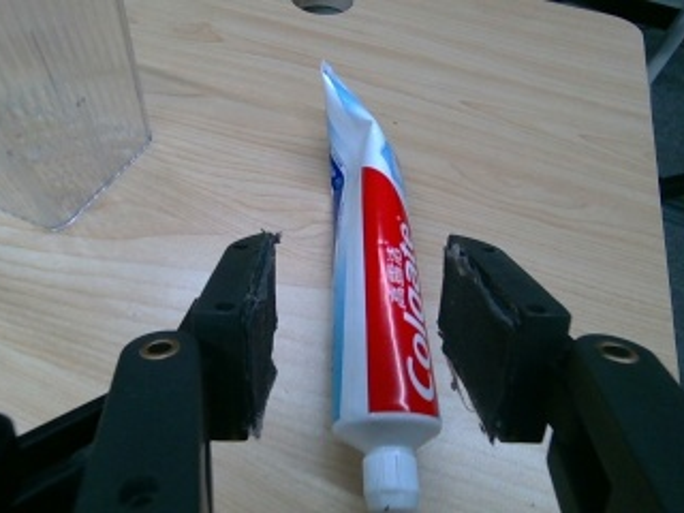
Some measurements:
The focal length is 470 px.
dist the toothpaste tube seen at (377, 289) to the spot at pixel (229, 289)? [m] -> Roughly 0.095 m
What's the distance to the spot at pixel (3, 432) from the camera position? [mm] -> Roughly 55 mm
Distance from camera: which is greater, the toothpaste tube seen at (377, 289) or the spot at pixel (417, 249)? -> The spot at pixel (417, 249)
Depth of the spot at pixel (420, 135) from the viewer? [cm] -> Roughly 28.3 cm
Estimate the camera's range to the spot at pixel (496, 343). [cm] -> Roughly 8.1 cm
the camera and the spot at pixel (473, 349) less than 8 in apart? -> Yes
